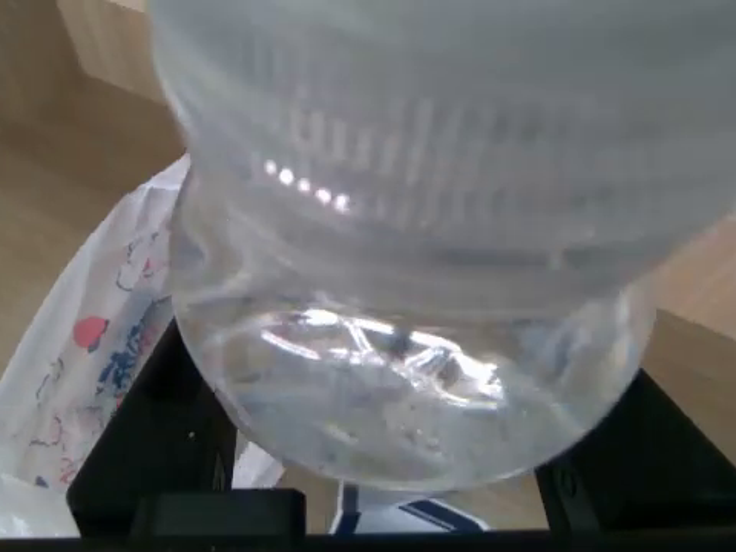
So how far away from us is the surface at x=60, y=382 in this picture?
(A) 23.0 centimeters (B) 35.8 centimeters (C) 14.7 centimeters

B

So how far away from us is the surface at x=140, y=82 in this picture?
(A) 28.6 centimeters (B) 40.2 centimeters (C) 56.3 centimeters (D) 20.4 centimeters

C

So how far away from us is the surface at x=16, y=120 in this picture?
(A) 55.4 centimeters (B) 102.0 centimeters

A

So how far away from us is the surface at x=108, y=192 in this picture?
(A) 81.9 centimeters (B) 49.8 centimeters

B

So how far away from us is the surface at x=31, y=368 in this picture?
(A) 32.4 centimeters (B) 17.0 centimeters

A

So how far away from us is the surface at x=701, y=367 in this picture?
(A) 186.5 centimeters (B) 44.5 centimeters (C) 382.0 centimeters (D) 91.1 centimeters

B

